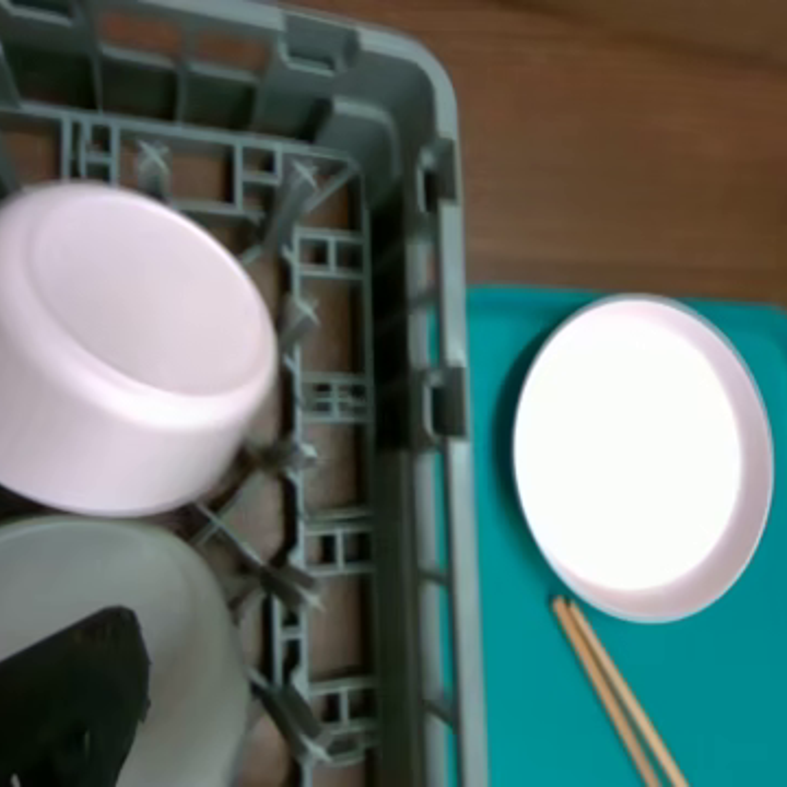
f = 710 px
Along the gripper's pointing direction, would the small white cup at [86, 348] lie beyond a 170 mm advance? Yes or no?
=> no
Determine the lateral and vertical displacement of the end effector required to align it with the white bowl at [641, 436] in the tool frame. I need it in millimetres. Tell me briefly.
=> The gripper should go 91 mm right and 139 mm down.
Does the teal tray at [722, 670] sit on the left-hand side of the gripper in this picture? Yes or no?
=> no
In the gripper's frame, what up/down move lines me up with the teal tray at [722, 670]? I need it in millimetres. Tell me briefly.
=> Go 274 mm down.
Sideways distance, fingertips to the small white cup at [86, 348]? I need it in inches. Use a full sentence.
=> Taken left-right from the claw, the small white cup at [86, 348] is located 4.7 in left.
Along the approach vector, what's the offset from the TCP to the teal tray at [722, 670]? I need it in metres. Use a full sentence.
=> Ignoring sideways offset, the teal tray at [722, 670] is ahead of the fingertips along the gripper's pointing direction by 0.250 m.
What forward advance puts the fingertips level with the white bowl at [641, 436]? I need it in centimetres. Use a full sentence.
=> The approach depth from the fingertips to the white bowl at [641, 436] is about 30.5 cm.
